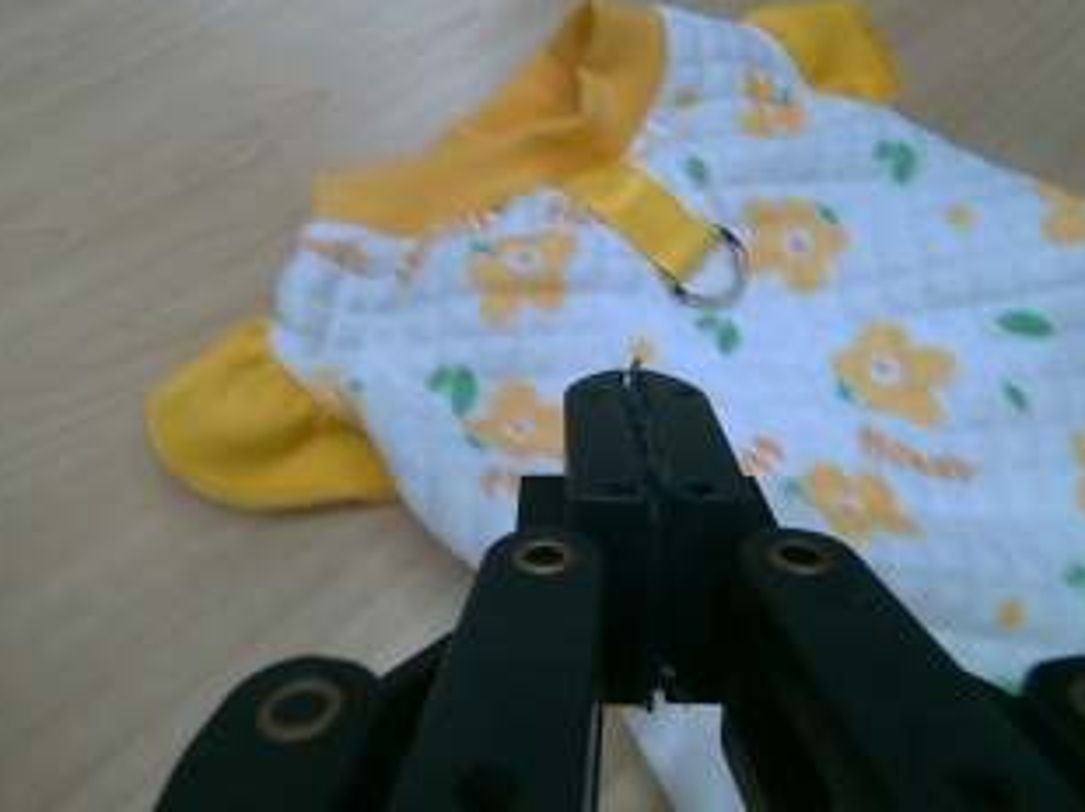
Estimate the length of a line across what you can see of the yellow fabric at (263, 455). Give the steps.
Real span ≈ 3.2 cm
Edges: (218, 495), (321, 406)
Span in pixels = √((321 - 218)² + (495 - 406)²) = 136 px
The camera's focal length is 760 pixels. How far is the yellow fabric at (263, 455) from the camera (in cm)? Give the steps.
Depth = focal length · real span / span in pixels = 760 · 3.2 / 136 = 17.9 cm
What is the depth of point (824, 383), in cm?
19.5
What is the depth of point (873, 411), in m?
0.190
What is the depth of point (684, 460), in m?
0.079
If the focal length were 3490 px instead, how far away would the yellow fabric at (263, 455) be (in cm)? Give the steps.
Depth = focal length · real span / span in pixels = 3490 · 3.2 / 136 = 82.1 cm
